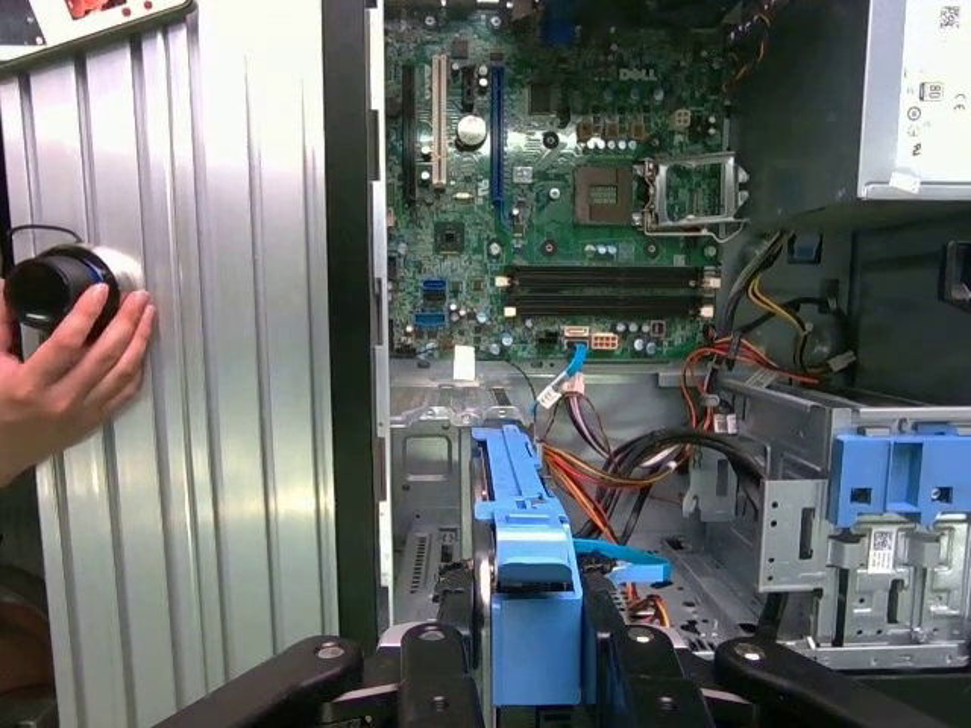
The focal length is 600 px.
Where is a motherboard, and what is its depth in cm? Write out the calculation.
Location: (534, 144)
Opposite edges: (558, 32), (558, 351)
Span in pixels = 351 − 32 = 319 px
Real span ≈ 22.0 cm
Depth = focal length × real span / span in pixels = 600 × 22.0 / 319 = 41.4 cm
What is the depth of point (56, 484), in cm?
45.2
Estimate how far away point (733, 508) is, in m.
0.412
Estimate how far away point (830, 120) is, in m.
0.314
